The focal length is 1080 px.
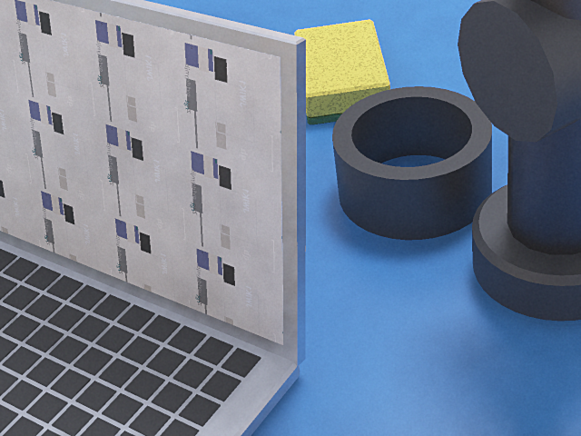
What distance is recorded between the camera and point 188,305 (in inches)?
24.48

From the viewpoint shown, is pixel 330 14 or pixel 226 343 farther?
pixel 330 14

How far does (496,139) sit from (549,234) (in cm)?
16.7

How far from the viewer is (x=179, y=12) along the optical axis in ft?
1.75

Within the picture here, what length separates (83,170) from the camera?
0.62 meters

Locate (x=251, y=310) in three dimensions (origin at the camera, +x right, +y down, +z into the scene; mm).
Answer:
(-22, 50, 593)

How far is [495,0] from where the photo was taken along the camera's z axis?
51.7cm

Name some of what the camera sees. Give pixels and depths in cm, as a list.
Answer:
- sponge (341, 68): 79.0 cm

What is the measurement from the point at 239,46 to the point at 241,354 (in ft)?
0.58

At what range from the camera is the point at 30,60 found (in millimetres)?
609

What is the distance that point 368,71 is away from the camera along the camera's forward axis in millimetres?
783

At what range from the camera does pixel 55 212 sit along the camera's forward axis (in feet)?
2.15

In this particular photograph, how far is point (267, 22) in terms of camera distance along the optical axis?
35.81 inches

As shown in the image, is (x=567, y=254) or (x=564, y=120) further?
(x=567, y=254)

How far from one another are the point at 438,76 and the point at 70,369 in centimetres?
36.8

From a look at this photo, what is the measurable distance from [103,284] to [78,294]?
0.02 metres

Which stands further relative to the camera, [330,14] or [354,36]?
[330,14]

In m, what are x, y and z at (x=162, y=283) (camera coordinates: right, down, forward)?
(-0.074, 0.038, 0.627)
